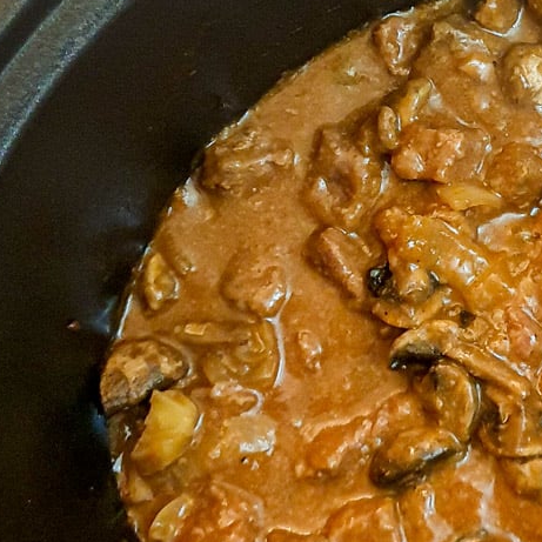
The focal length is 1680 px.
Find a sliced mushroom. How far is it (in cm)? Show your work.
Position in the image: (455, 350)
Endpoints: (397, 338), (529, 385)
Apparent span = sqrt((529 - 397)^2 + (385 - 338)^2) = 140 px
Physical span: about 3.8 cm
Depth = focal length * physical span / apparent span = 1680 * 3.8 / 140 = 45.6 cm
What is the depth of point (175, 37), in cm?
45.0
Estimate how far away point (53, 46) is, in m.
0.418
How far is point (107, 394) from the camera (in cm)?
46.6
